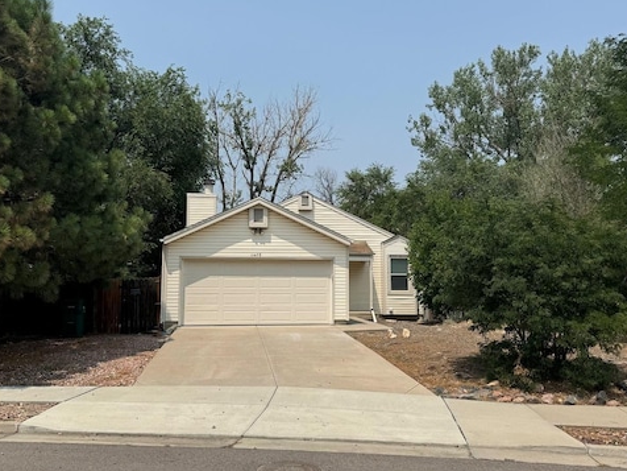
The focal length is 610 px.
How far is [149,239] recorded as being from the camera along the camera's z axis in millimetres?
30700

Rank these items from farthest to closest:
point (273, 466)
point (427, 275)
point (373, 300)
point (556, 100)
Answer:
point (556, 100) > point (373, 300) > point (427, 275) > point (273, 466)

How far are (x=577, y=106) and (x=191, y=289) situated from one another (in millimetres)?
27139

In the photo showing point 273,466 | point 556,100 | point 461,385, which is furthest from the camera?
point 556,100

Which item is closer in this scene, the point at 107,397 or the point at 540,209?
the point at 107,397

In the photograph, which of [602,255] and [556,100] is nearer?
[602,255]

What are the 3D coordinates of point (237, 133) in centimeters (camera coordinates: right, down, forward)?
(-493, -658, 3966)

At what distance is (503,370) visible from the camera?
10.9 m

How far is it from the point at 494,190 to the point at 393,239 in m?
12.6

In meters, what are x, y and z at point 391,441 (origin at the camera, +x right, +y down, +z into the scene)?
(0.90, 2.38, 7.11)

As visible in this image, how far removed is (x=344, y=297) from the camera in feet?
67.9

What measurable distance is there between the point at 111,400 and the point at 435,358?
7516mm

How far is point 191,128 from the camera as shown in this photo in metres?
30.0

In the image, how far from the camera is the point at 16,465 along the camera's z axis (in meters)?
6.01

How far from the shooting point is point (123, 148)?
28380mm

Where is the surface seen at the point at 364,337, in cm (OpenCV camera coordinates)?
(147, 296, 1792)

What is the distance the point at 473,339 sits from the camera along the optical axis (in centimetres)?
1682

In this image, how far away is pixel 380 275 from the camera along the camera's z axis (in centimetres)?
2609

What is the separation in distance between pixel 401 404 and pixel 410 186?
2924 cm

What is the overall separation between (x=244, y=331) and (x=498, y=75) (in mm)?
34380

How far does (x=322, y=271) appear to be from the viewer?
2089 centimetres

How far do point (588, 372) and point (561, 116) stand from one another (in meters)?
30.8

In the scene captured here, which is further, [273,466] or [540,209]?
[540,209]
